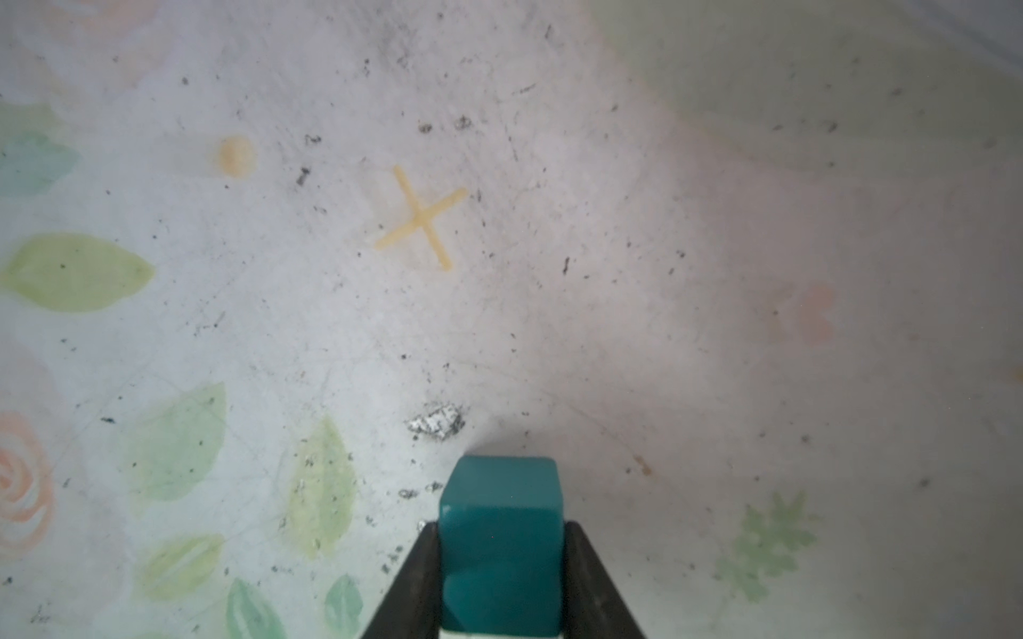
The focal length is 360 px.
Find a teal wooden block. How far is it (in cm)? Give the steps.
Location: (502, 511)
Opposite edges: (440, 544), (562, 547)
Apparent size = √((562 − 440)² + (547 − 544)²) = 122 px
Actual size ≈ 2.8 cm
Distance = focal length × actual size ÷ apparent size = 360 × 2.8 ÷ 122 = 8.3 cm
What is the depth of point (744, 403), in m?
0.106
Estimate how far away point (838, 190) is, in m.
0.101
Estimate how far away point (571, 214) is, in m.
0.107
